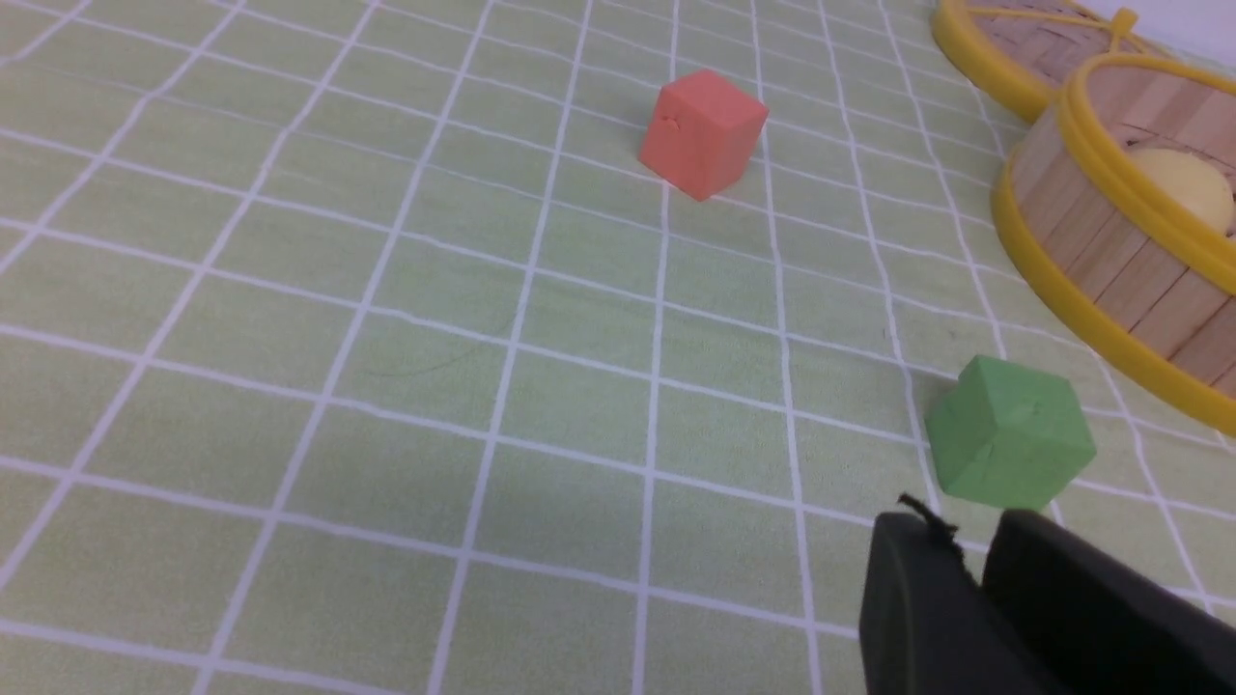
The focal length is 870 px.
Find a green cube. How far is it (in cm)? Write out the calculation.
Location: (1010, 440)
Edges: (992, 506), (1028, 368)
Apparent size = √((1028 - 992)² + (506 - 368)²) = 143 px
True size ≈ 4.8 cm
Distance from the camera = focal length · true size / apparent size = 870 · 4.8 / 143 = 29.2 cm
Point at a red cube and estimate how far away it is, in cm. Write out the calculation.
Location: (706, 126)
Edges: (669, 181), (732, 85)
Apparent size = √((732 - 669)² + (181 - 85)²) = 115 px
True size ≈ 4.7 cm
Distance from the camera = focal length · true size / apparent size = 870 · 4.7 / 115 = 35.6 cm
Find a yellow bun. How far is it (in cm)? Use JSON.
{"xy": [1182, 175], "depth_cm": 37.4}
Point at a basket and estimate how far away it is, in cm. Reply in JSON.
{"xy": [1126, 264], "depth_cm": 36.2}
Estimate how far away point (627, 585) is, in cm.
23.5
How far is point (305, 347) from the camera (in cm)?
26.0
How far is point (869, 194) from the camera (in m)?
0.420
